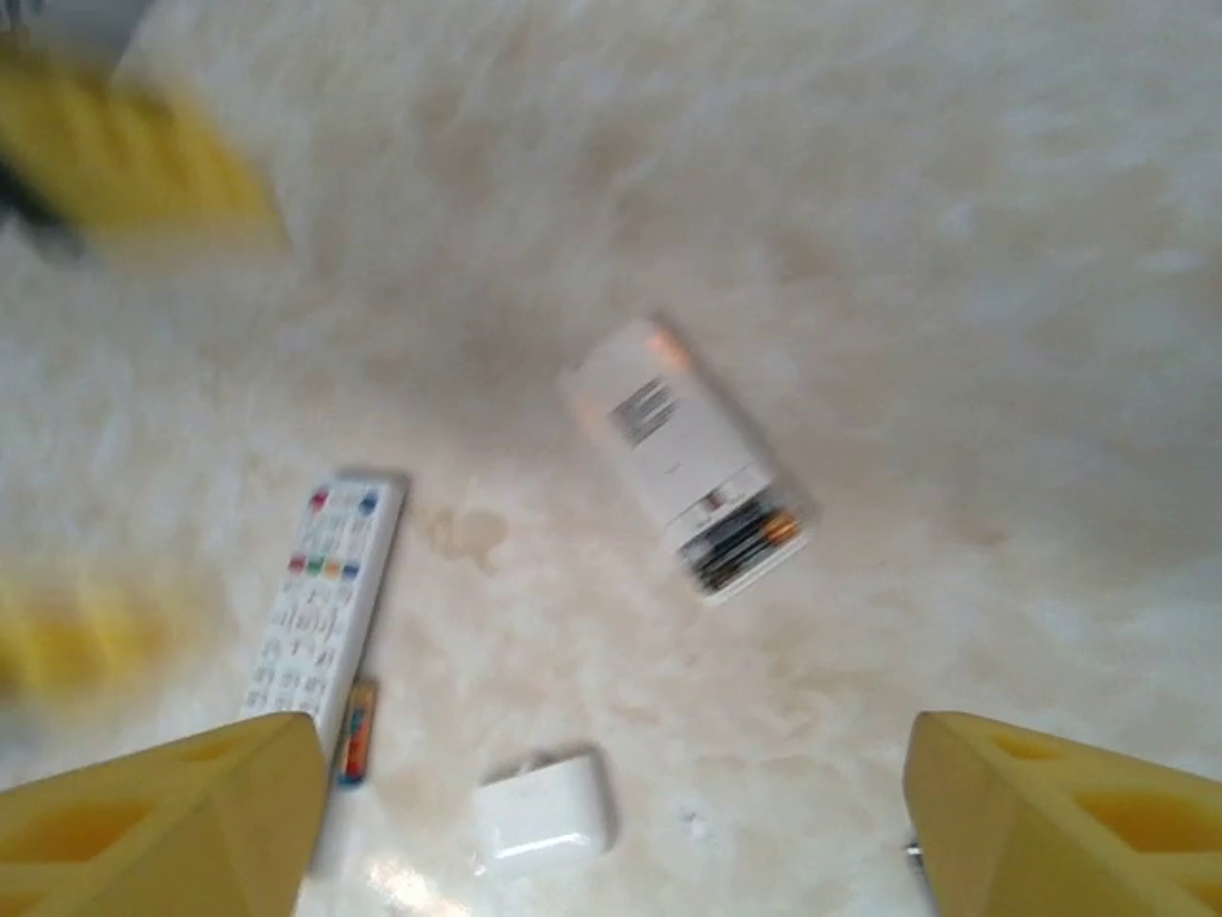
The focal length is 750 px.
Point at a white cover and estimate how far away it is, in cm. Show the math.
Pixel: (545, 812)
Edge pixels: (477, 830), (605, 804)
Apparent size = sqrt((605 - 477)^2 + (830 - 804)^2) = 131 px
True size: about 5.3 cm
Distance = focal length * true size / apparent size = 750 * 5.3 / 131 = 30.3 cm
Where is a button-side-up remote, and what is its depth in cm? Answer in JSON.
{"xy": [321, 608], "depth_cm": 34.2}
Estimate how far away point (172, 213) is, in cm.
18.2
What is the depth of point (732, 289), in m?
0.347
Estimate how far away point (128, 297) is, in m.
0.497
